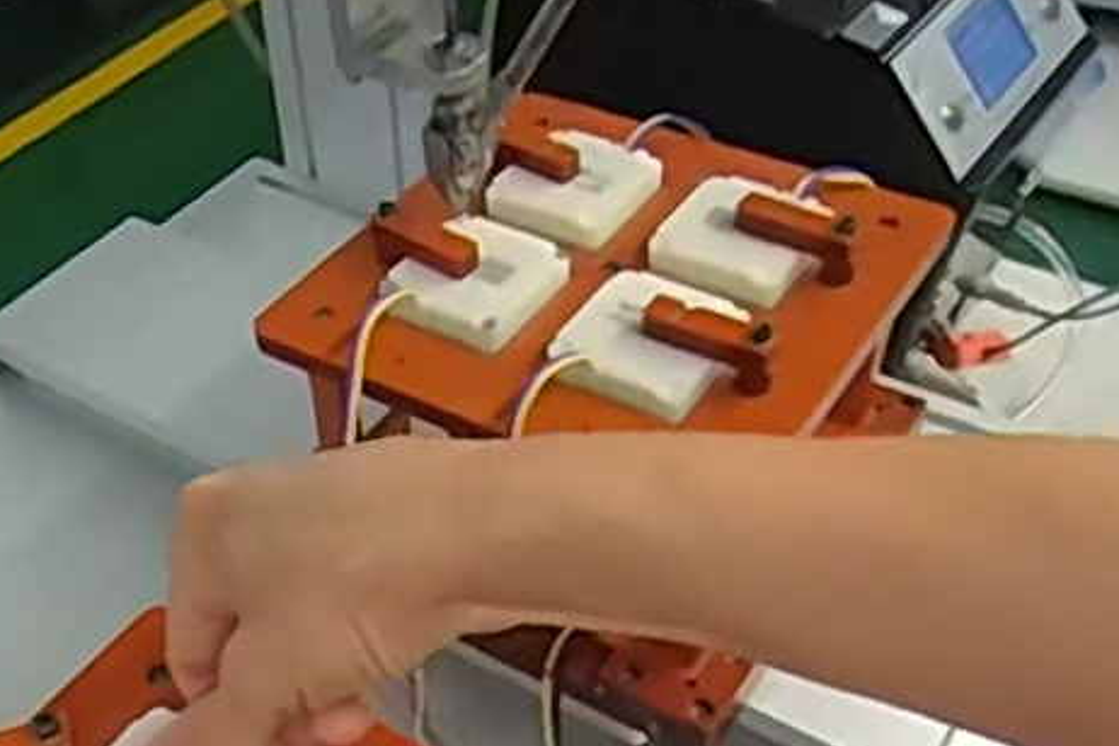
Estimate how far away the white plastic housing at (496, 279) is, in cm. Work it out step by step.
Endpoints: (394, 265), (532, 319)
Physical size ≈ 5.3 cm
Size in pixels = sqrt((532 - 394)^2 + (319 - 265)^2) = 148 px
Focal length ≈ 1360 px
Distance from the camera = focal length * physical size / size in pixels = 1360 * 5.3 / 148 = 48.7 cm
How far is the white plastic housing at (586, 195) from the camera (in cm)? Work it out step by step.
Endpoints: (504, 167), (641, 207)
Physical size ≈ 5.4 cm
Size in pixels = sqrt((641 - 504)^2 + (207 - 167)^2) = 143 px
Distance from the camera = focal length * physical size / size in pixels = 1360 * 5.4 / 143 = 51.4 cm
